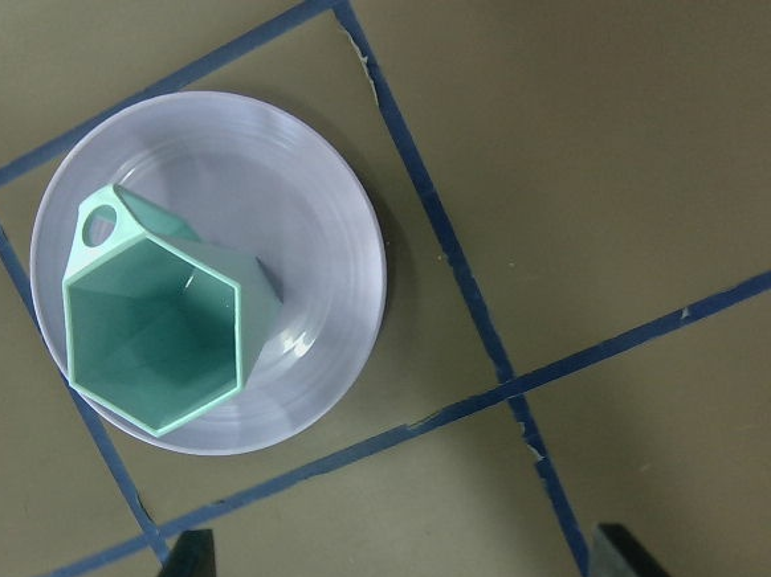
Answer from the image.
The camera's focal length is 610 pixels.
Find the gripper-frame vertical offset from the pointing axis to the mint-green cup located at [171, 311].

4.1 centimeters up

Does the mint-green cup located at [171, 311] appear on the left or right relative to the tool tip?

left

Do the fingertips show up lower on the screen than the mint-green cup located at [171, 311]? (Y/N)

Y

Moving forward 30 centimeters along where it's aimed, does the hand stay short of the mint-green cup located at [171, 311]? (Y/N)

N

